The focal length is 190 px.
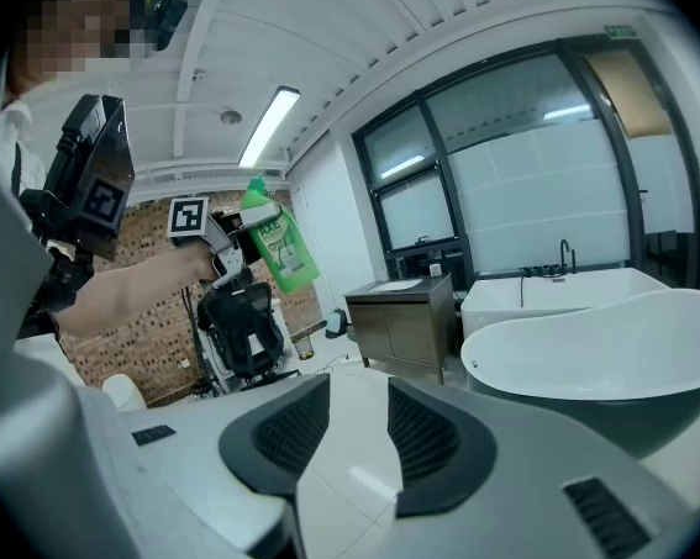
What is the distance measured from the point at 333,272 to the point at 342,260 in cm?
27.3

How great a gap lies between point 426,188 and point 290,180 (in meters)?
2.182

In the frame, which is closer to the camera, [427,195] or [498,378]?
[498,378]

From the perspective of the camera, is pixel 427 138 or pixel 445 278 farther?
pixel 427 138

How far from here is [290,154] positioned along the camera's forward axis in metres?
2.484

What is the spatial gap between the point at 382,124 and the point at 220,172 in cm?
220.5

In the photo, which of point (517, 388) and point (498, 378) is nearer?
point (517, 388)

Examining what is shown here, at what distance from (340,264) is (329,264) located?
0.256 metres

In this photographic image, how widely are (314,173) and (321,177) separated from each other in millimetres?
187

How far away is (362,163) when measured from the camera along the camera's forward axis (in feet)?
6.997

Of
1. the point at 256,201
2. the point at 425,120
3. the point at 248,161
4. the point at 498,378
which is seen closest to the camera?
the point at 256,201

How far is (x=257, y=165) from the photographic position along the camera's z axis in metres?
2.207

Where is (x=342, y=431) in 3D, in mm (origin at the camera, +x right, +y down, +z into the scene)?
(-58, 969, 988)

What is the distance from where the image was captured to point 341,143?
1.952m

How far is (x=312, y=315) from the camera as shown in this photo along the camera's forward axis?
3066 mm

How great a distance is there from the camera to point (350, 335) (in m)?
2.438

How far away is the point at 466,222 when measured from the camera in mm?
1574

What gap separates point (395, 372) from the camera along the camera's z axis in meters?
1.474

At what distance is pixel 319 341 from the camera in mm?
2609

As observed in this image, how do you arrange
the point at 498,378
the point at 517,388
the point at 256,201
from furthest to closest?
the point at 498,378 > the point at 517,388 > the point at 256,201

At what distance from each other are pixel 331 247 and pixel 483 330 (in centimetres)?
207.0

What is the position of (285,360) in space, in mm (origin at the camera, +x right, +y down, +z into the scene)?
(-814, 1014, 2167)

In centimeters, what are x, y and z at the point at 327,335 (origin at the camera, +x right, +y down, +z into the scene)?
(-33.1, 81.4, 266.3)
